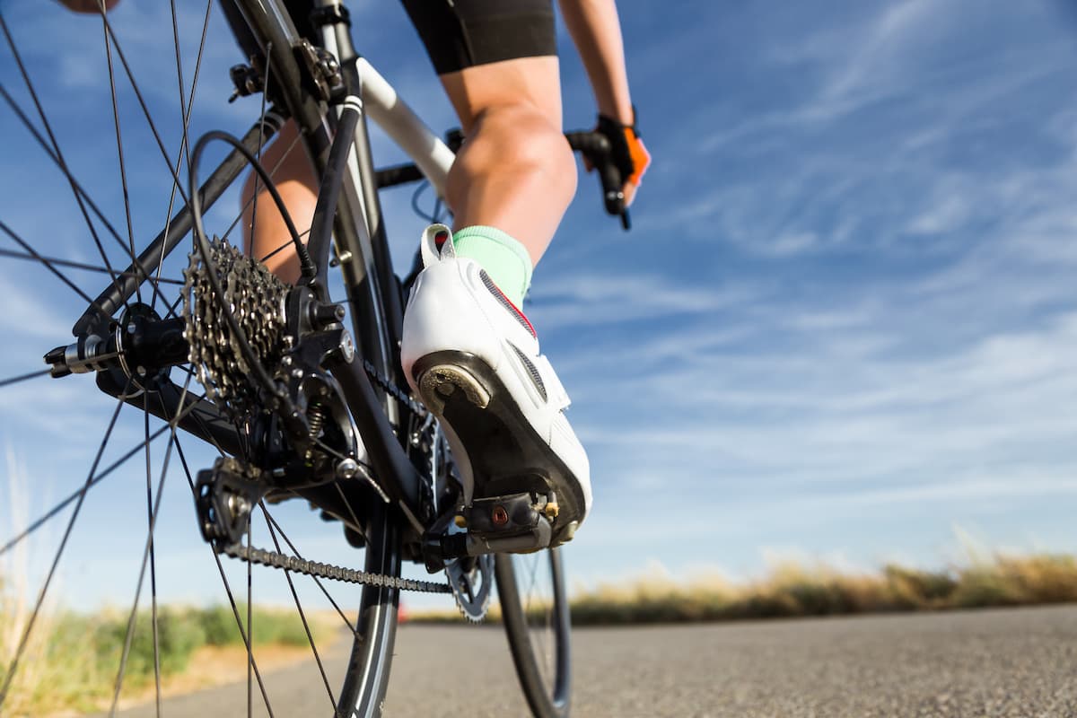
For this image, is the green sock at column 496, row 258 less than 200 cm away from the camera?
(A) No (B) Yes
B
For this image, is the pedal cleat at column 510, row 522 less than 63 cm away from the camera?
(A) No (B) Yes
A
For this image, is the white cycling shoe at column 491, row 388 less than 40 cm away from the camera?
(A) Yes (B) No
B
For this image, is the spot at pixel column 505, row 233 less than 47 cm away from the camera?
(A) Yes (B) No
B
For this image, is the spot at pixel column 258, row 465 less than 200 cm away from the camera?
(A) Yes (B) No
A
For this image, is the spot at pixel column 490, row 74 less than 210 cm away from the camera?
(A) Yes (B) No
A
